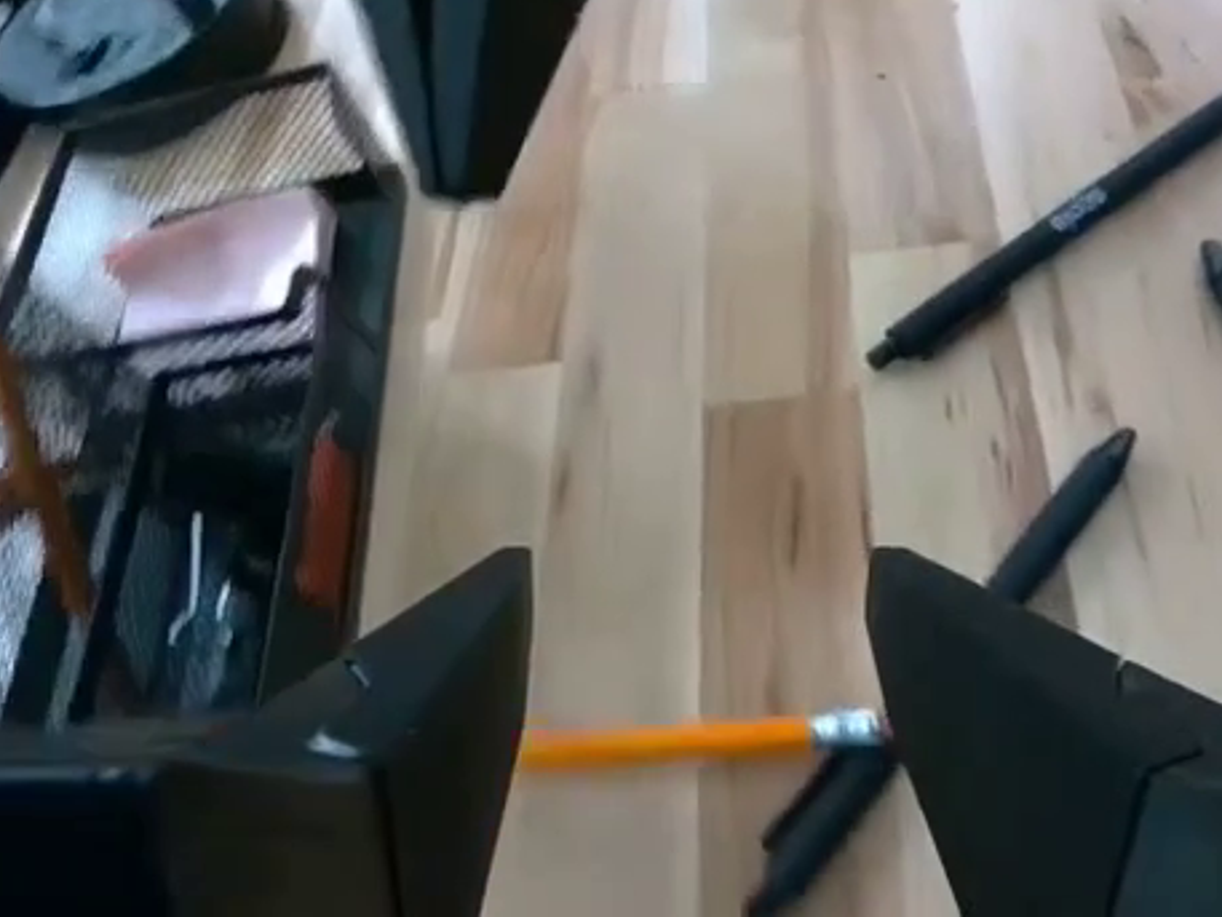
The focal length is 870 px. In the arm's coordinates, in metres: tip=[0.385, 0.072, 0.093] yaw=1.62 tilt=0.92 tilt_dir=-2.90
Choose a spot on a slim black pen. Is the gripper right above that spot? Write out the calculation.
Slim black pen: pixel (808, 832)
Going straight down, the gripper lands at: (796, 759)
Error right in the picture ≈ 0.001 m
Error up in the picture ≈ -0.016 m
Picture right, in the arm's axes = (cos(yaw), sin(yaw)) = (cos(1.62), sin(1.62)) = (-0.049, 0.999)
Picture up, in the arm's axes = (-sin(yaw), cos(yaw)) = (-0.999, -0.049)
Move = error right × picture right + error up × picture up = 0.001 × (-0.049, 0.999) + (-0.016) × (-0.999, -0.049) = (0.016, 0.002) m
Target = tip + move = (0.385, 0.072) + (0.016, 0.002) = (0.401, 0.074) m
Distance to move = √(0.016² + 0.002²) = 0.016 m
Lined up (within 0.02 m)? 0.016 < 0.02, so yes
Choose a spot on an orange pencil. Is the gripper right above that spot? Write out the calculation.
Orange pencil: pixel (843, 728)
Going straight down, the gripper lands at: (796, 759)
Error right in the picture ≈ 0.011 m
Error up in the picture ≈ 0.006 m
Picture right, in the arm's axes = (cos(yaw), sin(yaw)) = (cos(1.62), sin(1.62)) = (-0.049, 0.999)
Picture up, in the arm's axes = (-sin(yaw), cos(yaw)) = (-0.999, -0.049)
Move = error right × picture right + error up × picture up = 0.011 × (-0.049, 0.999) + 0.006 × (-0.999, -0.049) = (-0.007, 0.011) m
Target = tip + move = (0.385, 0.072) + (-0.007, 0.011) = (0.378, 0.083) m
Distance to move = √((-0.007)² + 0.011²) = 0.013 m
Lined up (within 0.02 m)? 0.013 < 0.02, so yes
